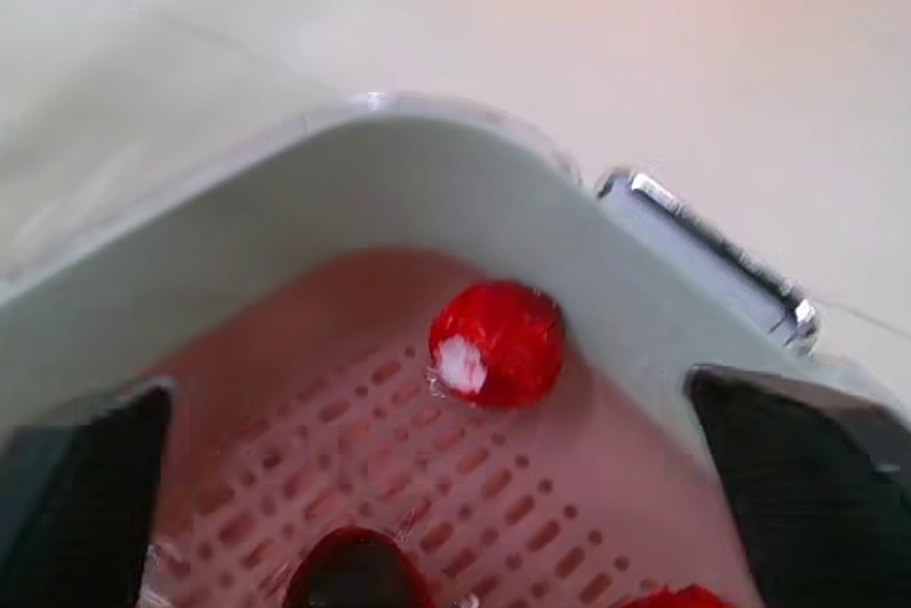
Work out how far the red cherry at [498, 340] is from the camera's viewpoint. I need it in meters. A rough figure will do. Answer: About 0.16 meters
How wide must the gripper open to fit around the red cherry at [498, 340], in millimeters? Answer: About 30 millimeters
